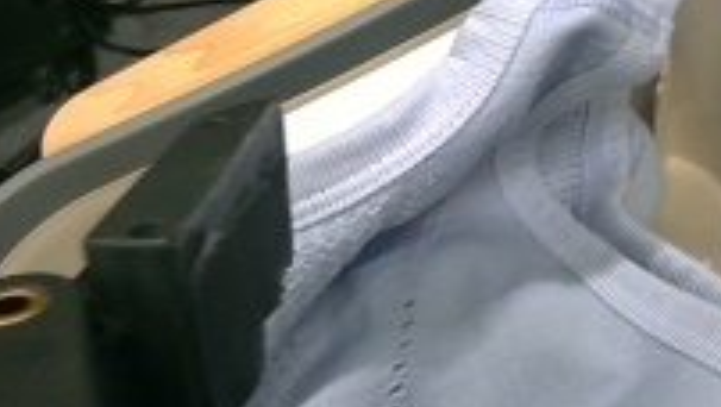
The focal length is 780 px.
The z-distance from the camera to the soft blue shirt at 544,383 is 154 millimetres.
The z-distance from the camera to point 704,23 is 176 millimetres.
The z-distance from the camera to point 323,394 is 161 millimetres.
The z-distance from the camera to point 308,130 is 176 millimetres.
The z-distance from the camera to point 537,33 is 152 millimetres.
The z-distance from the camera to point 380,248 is 177 millimetres.
